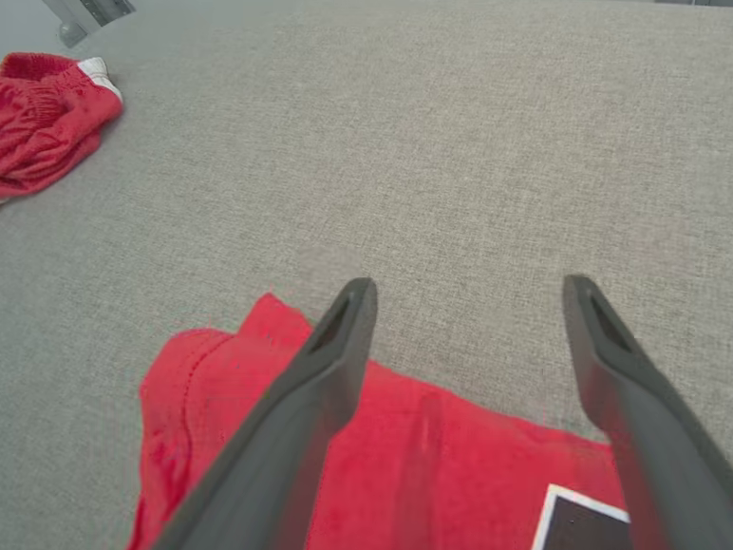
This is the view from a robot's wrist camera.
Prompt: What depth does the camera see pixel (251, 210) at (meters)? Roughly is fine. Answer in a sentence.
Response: Pixel (251, 210) appears at a camera distance of 0.29 m.

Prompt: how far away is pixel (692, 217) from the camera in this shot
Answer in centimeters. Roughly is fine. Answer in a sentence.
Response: Pixel (692, 217) lies at roughly 19 cm from the camera.

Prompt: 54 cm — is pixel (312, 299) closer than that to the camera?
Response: yes

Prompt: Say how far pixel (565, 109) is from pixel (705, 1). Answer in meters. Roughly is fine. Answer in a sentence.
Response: Between pixel (565, 109) and pixel (705, 1), the distance is 0.44 m.

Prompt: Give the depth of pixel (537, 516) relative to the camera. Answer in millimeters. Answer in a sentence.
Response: Pixel (537, 516) appears at a camera distance of 132 mm.

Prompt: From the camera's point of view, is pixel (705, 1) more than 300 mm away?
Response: yes

